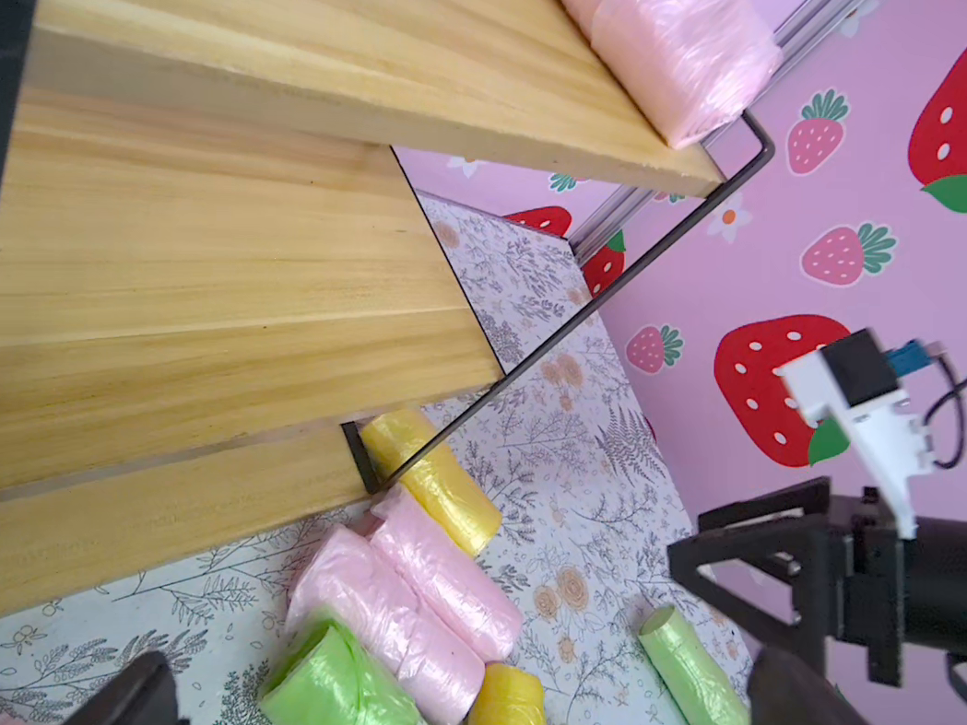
Nearer to the end effector: the pink roll at pixel column 672, row 23 or the yellow plastic roll at pixel column 395, row 434?
=> pink roll
Report the distance the green roll at pixel column 334, row 699 lies ahead of the fingertips along the gripper's heading. Measure in m. Round it. Just the number.
=> 0.16
Am I to the right of the green roll at pixel column 334, row 699, meaning I should slide left? (Y/N)
=> Y.
